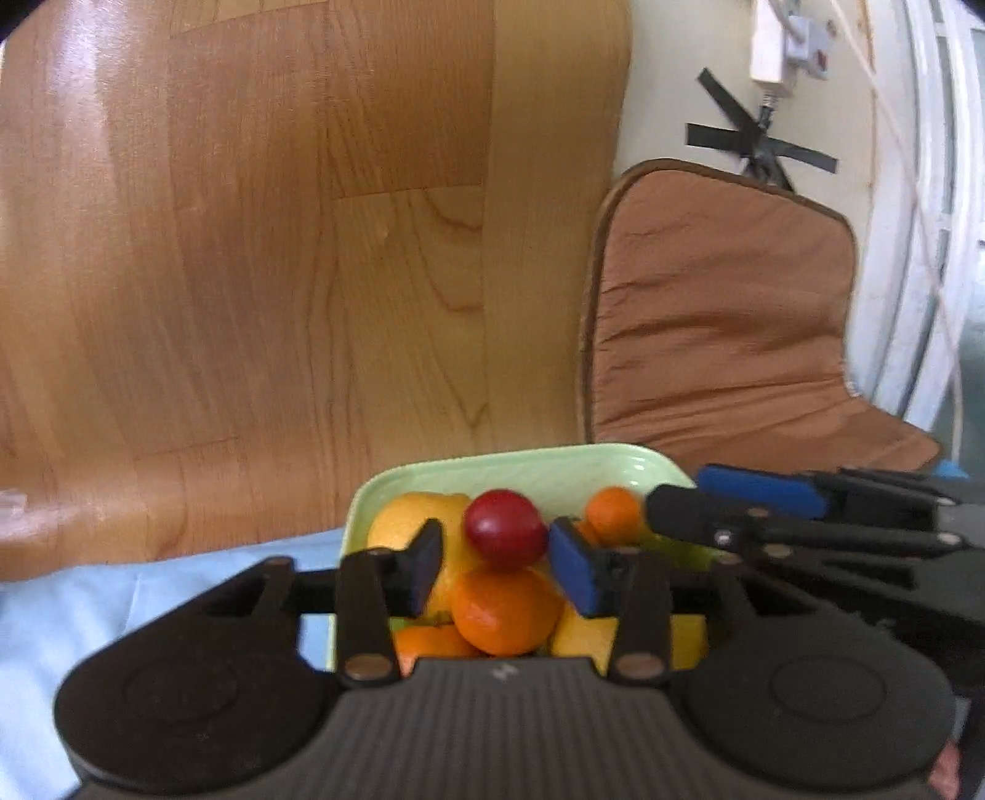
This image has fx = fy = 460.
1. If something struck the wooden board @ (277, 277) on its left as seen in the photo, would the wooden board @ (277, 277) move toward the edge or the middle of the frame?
the middle
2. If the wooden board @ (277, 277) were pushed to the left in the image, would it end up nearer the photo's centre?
no
